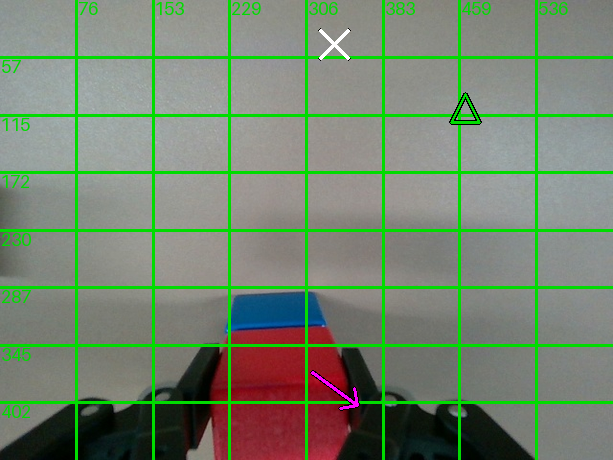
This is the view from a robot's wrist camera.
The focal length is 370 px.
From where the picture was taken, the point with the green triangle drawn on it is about 21.8 cm away.
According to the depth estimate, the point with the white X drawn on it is 20.8 cm from the camera.
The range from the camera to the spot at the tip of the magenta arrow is 12.4 cm.
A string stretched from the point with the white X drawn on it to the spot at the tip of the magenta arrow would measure 18.4 cm.
